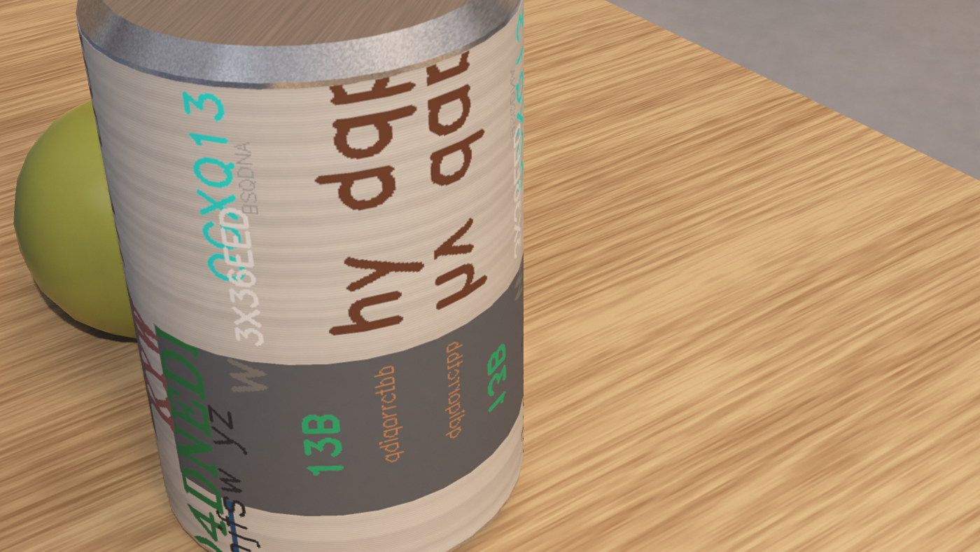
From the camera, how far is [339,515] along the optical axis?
24.8 centimetres

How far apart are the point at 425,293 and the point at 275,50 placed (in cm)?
4.9

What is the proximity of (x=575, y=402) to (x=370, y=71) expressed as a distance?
0.125 m

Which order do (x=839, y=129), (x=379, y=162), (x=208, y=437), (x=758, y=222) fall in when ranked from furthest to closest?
(x=839, y=129)
(x=758, y=222)
(x=208, y=437)
(x=379, y=162)

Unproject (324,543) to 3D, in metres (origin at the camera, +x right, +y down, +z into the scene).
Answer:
(-0.030, 0.049, 0.251)

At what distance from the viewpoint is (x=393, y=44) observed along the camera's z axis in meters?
0.205

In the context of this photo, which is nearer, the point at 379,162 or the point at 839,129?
the point at 379,162

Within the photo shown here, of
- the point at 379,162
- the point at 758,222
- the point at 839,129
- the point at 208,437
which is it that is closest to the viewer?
the point at 379,162

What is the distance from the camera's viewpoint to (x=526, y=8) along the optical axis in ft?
1.622

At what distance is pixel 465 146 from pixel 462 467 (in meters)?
0.066

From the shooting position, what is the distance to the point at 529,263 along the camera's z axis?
1.164ft

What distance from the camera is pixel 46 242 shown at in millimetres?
301

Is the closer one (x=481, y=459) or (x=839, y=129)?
(x=481, y=459)

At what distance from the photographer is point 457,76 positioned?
0.212 m

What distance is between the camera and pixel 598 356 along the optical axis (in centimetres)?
32.1

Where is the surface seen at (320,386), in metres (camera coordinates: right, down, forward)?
(-0.028, 0.018, 0.232)

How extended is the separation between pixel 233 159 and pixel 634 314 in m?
0.149

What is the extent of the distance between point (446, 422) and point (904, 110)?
175.1 centimetres

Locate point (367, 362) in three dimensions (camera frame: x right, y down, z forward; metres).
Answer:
(-0.020, 0.014, 0.230)

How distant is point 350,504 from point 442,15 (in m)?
0.090

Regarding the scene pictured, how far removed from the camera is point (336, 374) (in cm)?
23.1

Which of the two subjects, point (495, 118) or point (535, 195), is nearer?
point (495, 118)

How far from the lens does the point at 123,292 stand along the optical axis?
0.301 metres
